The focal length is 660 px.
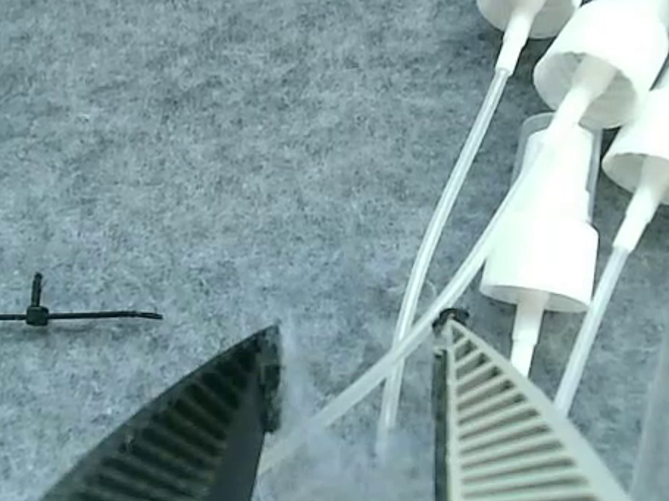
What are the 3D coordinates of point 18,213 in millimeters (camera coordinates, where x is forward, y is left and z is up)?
(180, 88, 10)

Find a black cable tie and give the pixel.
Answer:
[36,315]

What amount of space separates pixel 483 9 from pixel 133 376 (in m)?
0.126

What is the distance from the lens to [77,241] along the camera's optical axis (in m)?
0.176

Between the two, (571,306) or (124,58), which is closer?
(571,306)

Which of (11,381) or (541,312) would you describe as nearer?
(541,312)

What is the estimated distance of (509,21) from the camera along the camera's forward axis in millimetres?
163

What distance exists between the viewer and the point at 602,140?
159 millimetres

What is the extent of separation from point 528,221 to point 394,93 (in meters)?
0.050

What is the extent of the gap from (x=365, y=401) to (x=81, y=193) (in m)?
0.095

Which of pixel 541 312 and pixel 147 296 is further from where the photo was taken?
pixel 147 296

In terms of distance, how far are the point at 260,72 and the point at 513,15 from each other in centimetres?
6.5

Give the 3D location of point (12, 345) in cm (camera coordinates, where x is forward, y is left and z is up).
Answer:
(17.4, 8.6, -2.6)

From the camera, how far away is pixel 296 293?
0.166m

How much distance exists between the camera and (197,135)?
0.177m

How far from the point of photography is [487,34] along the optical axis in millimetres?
170

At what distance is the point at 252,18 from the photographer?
179mm

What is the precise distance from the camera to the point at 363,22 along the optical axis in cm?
17.5
